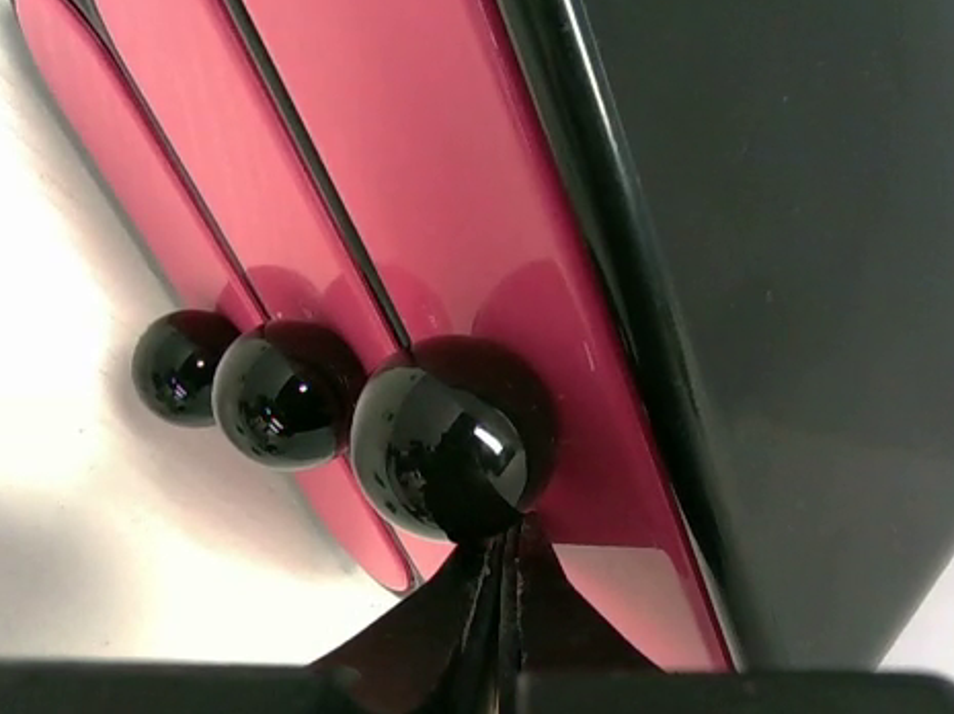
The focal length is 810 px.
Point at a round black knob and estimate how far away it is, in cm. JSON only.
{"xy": [179, 349], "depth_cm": 19.7}
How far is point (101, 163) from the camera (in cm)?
20.4
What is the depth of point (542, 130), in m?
0.089
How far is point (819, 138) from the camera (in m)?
0.109
